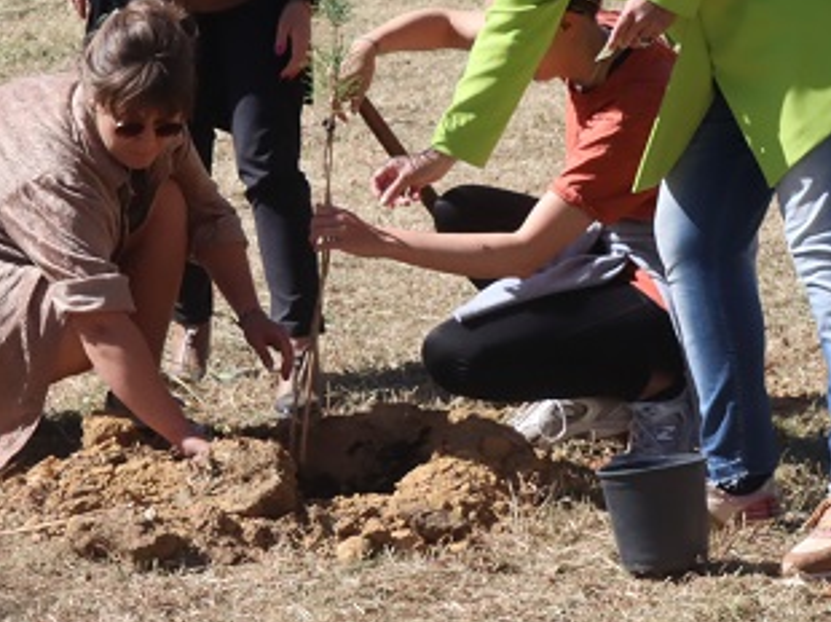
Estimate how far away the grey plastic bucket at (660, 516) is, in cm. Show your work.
Edge pixels: (655, 456), (655, 579)
Real size ≈ 20.2 cm
Size in pixels = 579 - 456 = 123 px
Focal length ≈ 2440 px
Distance from the camera = focal length · real size / size in pixels = 2440 · 20.2 / 123 = 400.7 cm
